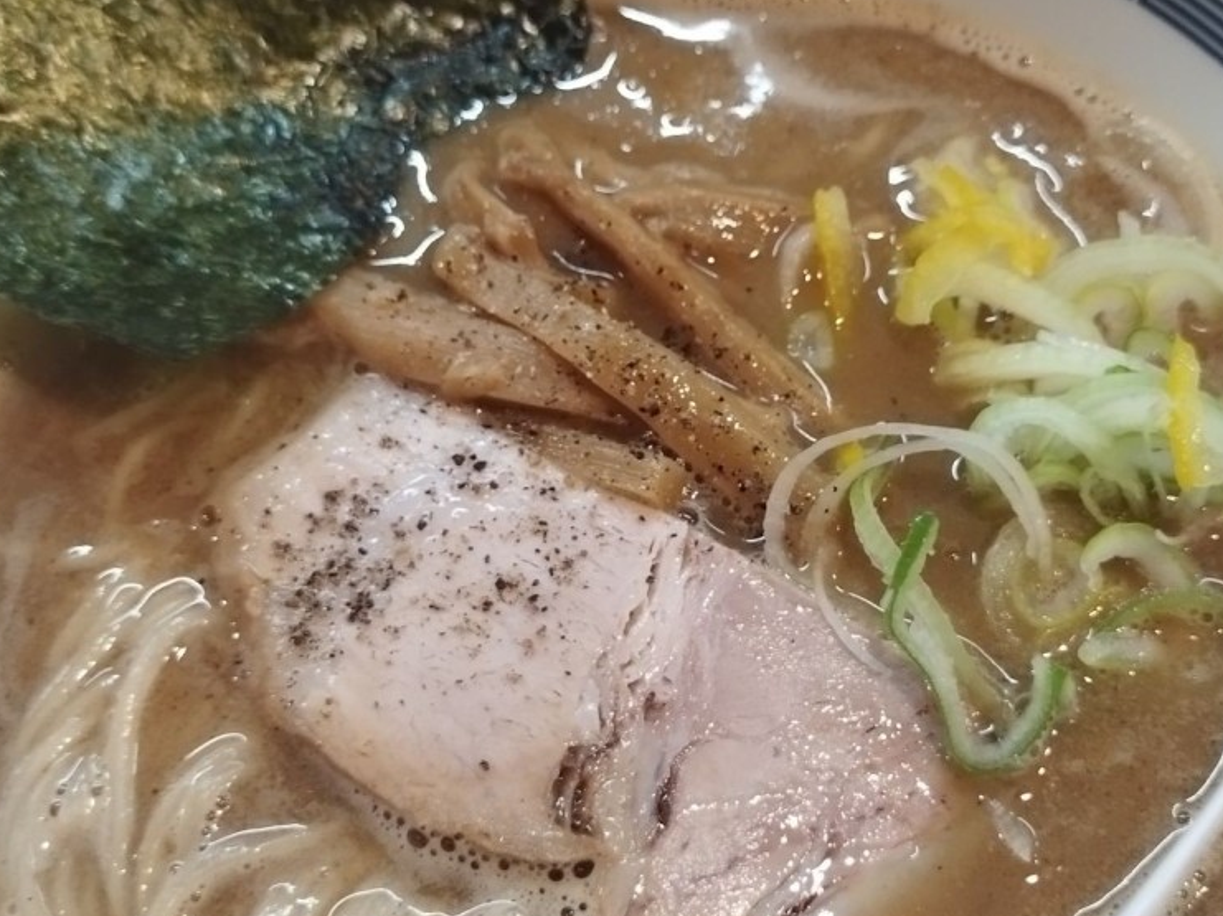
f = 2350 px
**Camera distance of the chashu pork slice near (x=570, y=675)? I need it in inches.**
11.3 in, roughly.

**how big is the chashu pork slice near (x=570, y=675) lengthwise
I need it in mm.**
Estimated 94 mm.

